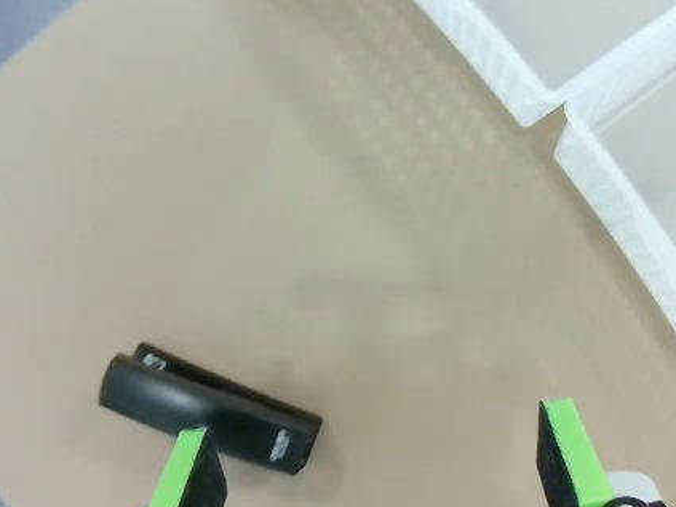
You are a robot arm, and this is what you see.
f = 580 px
Query: Give the depth of the surface at 99,506 relative to the camera.
Result: About 33.2 cm
Query: Distance between the surface at 99,506 and the surface at 361,352 please
Result: About 20.1 cm
Query: How far is the surface at 411,365 to the surface at 26,368?
Result: About 25.5 cm
Query: I need the actual distance from the surface at 55,290 to the surface at 168,35, not the on-screen one.
Result: About 18.7 cm
Query: Give me the depth of the surface at 168,35.
Result: About 36.4 cm
